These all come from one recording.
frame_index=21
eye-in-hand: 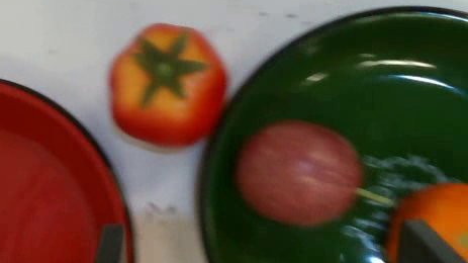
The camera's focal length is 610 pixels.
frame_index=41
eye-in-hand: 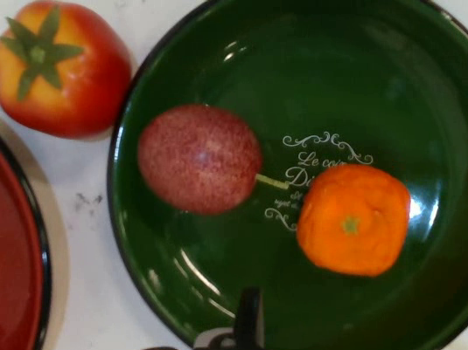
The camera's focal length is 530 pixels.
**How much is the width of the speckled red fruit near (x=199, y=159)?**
Maybe 6.4 centimeters.

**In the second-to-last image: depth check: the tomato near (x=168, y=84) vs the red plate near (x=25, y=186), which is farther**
the red plate

